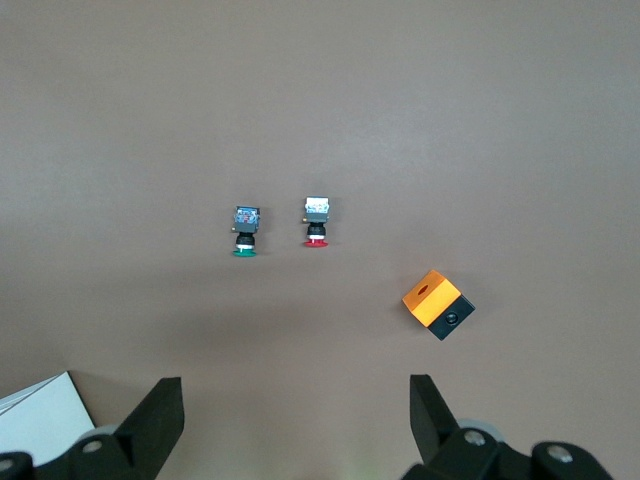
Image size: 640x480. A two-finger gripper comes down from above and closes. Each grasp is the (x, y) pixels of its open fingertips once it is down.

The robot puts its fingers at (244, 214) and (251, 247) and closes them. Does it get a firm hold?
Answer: No

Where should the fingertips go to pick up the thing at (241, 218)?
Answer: [[231, 229], [264, 232]]

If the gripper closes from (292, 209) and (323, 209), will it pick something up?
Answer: No

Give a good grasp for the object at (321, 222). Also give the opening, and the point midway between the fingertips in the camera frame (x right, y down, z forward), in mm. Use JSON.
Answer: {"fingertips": [[300, 221], [333, 222]], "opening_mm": 53, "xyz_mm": [-9, -32, 625]}

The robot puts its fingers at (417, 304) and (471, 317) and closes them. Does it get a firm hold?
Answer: No

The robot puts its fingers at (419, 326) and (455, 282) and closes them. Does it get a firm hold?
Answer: Yes

